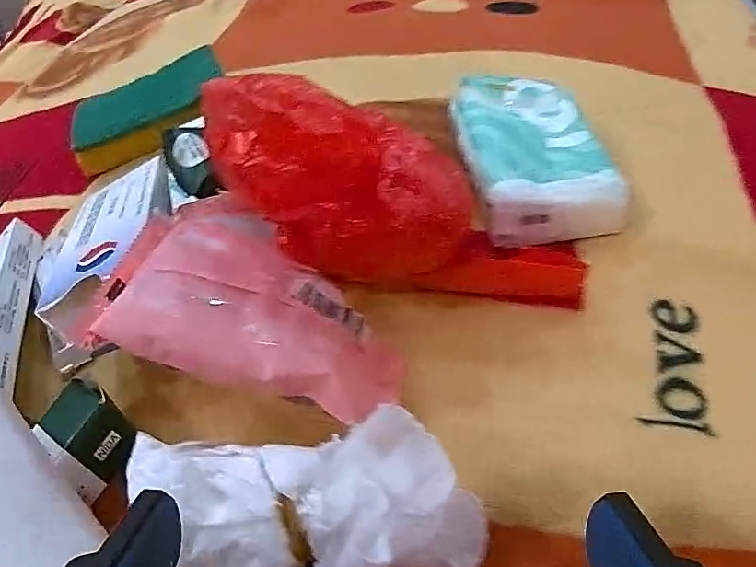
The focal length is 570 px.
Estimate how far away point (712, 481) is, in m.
0.137
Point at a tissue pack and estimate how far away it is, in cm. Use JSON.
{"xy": [540, 155], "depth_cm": 19.5}
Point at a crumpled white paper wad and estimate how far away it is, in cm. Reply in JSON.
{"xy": [314, 514], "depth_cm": 12.8}
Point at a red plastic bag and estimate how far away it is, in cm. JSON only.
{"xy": [342, 173], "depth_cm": 14.9}
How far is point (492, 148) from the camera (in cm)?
19.8
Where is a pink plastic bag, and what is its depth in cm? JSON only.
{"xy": [240, 311], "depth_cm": 15.4}
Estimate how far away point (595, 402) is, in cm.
16.0
